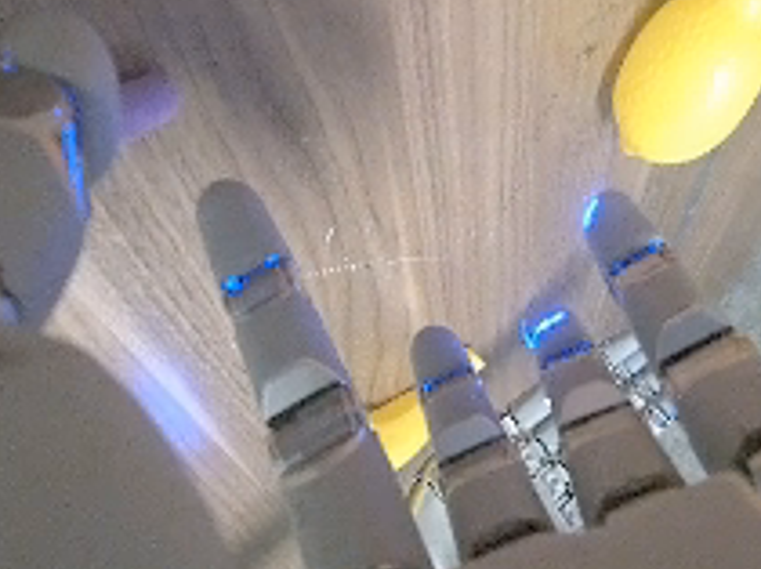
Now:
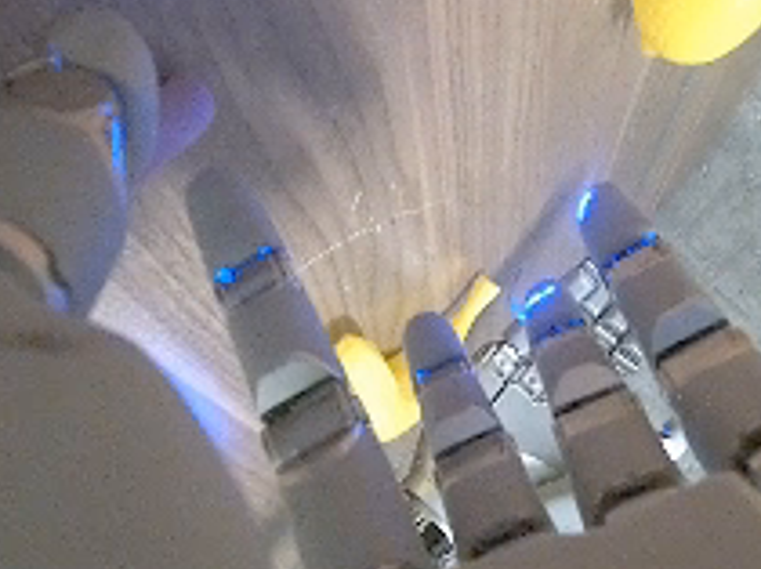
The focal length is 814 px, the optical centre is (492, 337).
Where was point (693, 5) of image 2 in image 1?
[662, 109]
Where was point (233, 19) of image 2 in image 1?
[208, 36]
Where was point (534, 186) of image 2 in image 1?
[526, 270]
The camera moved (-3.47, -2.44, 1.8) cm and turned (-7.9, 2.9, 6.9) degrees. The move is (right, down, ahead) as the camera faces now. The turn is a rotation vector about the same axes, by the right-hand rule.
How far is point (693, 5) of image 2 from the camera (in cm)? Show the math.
Match in image 1: (662, 109)
Lens distortion: small, but non-square pixels can throw off triangulation
Depth ≈ 29.8 cm
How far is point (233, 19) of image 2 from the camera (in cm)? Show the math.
Match in image 1: (208, 36)
Lens distortion: small, but non-square pixels can throw off triangulation
Depth ≈ 15.9 cm
